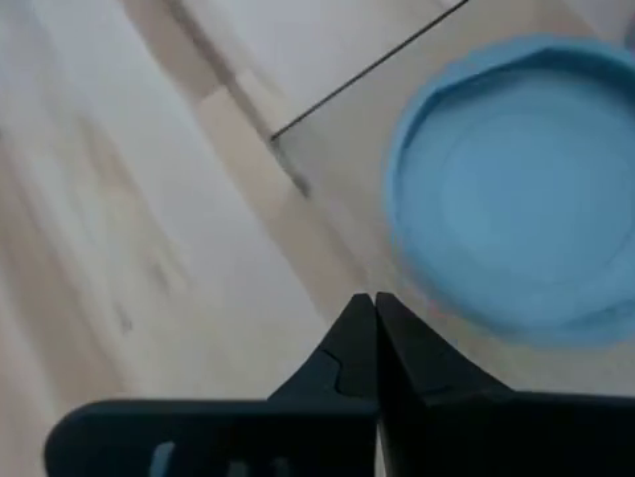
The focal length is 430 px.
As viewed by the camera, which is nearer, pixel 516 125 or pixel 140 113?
pixel 516 125

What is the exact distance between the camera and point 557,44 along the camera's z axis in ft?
0.289

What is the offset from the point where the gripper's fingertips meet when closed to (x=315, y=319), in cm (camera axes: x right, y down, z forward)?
(-1.3, 1.6, 8.0)

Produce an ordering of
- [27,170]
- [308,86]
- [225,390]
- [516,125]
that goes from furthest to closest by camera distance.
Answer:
[27,170] → [308,86] → [225,390] → [516,125]

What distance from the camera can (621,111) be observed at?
0.296ft

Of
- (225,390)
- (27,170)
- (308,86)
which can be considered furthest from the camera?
(27,170)

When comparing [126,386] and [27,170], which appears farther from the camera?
[27,170]

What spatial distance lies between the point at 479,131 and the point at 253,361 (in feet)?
0.454

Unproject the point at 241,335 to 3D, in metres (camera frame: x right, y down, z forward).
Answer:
(-0.034, 0.044, 0.194)

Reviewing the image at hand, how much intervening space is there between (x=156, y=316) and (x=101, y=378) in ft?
0.129

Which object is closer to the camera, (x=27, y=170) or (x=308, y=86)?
(x=308, y=86)

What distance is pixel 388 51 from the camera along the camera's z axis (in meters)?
0.208

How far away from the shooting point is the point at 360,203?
0.641 feet

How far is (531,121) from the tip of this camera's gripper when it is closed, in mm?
60

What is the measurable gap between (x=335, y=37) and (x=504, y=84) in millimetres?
140

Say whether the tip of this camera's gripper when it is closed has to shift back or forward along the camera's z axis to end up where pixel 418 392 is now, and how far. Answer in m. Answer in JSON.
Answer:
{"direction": "back", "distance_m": 0.047}

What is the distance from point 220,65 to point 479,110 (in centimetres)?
16.5

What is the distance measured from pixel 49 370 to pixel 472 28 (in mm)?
262

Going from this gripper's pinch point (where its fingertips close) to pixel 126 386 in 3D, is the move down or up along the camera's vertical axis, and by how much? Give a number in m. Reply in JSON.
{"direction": "down", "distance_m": 0.049}

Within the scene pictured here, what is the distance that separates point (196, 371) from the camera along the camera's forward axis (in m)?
0.194

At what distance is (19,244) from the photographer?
0.224m

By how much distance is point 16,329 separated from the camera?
215 millimetres

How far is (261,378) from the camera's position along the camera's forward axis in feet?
0.618

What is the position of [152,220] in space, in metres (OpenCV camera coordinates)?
(-0.082, -0.009, 0.213)

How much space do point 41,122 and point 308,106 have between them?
0.494 ft

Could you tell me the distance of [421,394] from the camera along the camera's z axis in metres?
0.061

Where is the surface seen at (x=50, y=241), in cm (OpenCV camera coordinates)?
(-13.7, 0.2, 22.1)
